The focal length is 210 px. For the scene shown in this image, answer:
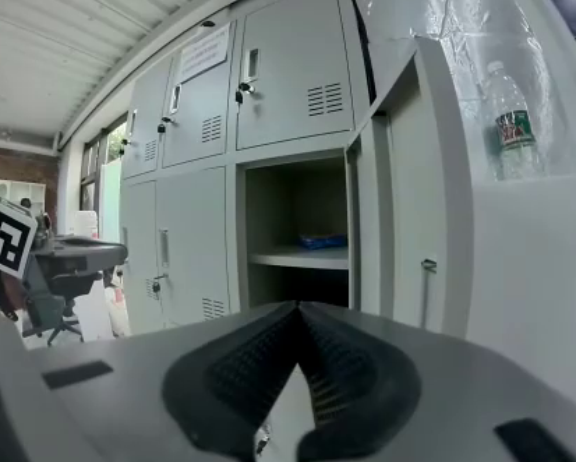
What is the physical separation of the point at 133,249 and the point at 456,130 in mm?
865

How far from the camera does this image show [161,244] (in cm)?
56.0

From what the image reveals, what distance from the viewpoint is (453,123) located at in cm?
9.1

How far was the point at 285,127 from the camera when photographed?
15.02 inches

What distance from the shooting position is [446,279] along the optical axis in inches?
3.96

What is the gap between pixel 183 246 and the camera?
527mm

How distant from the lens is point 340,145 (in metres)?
0.340

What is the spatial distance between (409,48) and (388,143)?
0.107 meters

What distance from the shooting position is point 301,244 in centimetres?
59.5

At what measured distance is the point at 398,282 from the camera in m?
0.203

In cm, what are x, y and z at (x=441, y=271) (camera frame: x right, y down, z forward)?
(8.7, 2.6, 10.5)

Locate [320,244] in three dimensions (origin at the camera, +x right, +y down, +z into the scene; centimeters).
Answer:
(8.6, 3.9, 56.7)

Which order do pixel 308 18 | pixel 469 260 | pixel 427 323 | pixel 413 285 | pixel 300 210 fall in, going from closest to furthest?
pixel 469 260 < pixel 427 323 < pixel 413 285 < pixel 308 18 < pixel 300 210

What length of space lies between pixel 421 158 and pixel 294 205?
0.622 m

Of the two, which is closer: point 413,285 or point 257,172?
point 413,285

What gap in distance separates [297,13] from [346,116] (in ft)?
1.059

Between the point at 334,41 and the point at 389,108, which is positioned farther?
the point at 334,41

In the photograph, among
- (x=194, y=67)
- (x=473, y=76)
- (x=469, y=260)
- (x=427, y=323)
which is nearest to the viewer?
(x=469, y=260)

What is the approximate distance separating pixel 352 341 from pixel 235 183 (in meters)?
0.419

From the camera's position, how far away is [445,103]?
90 millimetres

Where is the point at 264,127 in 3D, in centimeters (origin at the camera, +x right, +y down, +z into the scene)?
(-5.2, -21.2, 40.1)

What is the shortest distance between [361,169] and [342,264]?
19.6cm

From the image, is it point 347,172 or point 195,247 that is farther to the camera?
point 195,247
